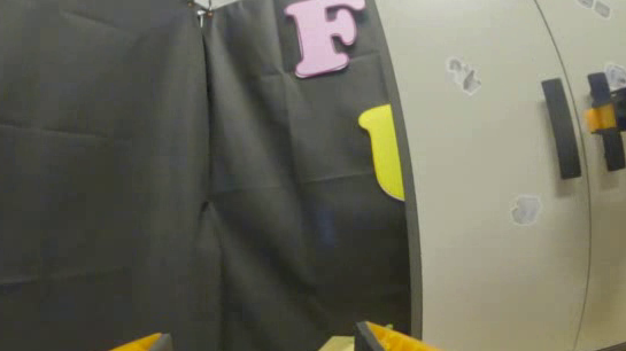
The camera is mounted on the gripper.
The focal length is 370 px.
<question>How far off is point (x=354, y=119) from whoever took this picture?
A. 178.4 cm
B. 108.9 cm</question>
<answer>B.</answer>
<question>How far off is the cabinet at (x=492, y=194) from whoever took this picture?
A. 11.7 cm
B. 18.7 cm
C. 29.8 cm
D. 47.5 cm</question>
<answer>D.</answer>
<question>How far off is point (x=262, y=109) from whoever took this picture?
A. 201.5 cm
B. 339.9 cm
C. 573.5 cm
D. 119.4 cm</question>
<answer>D.</answer>
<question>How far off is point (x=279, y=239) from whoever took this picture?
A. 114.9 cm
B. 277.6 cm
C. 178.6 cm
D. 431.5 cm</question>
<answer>A.</answer>
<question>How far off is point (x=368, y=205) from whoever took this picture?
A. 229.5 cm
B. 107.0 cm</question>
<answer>B.</answer>
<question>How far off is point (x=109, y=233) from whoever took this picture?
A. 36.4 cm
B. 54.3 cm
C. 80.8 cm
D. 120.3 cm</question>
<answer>C.</answer>
